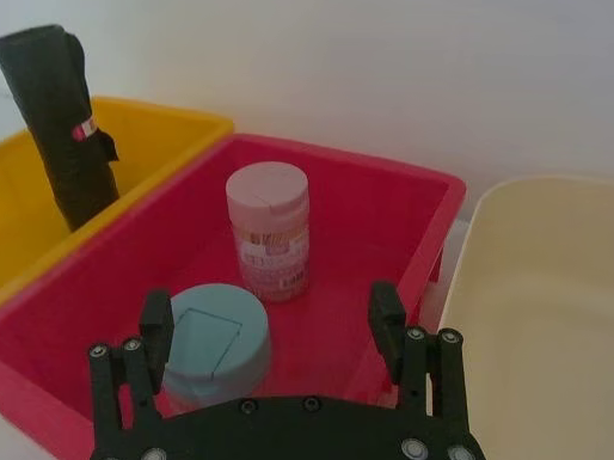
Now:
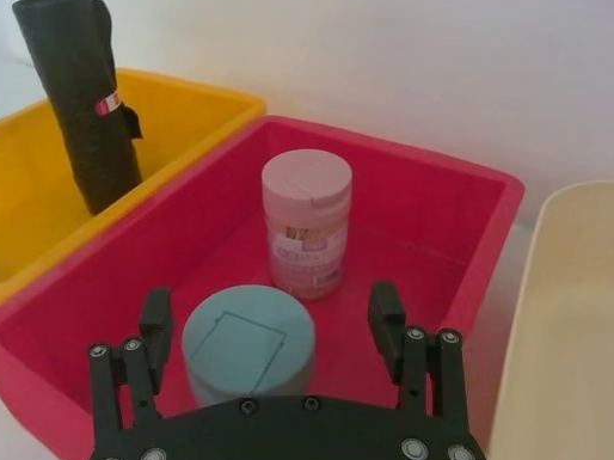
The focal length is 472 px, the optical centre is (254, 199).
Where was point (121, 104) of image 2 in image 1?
[97, 130]
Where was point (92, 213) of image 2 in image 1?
[71, 229]
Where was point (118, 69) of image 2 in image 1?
[93, 98]
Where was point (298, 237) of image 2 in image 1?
[261, 242]
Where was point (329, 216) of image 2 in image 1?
[288, 222]
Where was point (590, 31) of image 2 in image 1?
[514, 44]
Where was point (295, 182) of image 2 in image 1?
[255, 192]
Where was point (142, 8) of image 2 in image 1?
[116, 39]
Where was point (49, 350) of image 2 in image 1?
[34, 357]
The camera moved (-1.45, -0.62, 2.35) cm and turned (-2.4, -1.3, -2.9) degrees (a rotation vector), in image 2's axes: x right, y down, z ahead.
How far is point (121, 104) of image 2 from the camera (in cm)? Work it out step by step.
Same point in image 1: (97, 130)
Lens distortion: small
Corrected for the turn = (97, 130) rotated by (2.4, 1.3, 2.9) degrees = (112, 103)
Parallax in x = 112 - 121 = -9 px, too small to triangulate
Depth ≈ 32.7 cm
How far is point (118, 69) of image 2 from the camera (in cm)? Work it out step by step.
Same point in image 1: (93, 98)
Lens distortion: small
Corrected for the turn = (93, 98) rotated by (2.4, 1.3, 2.9) degrees = (109, 70)
Parallax in x = 109 - 118 = -9 px, too small to triangulate
Depth ≈ 42.6 cm
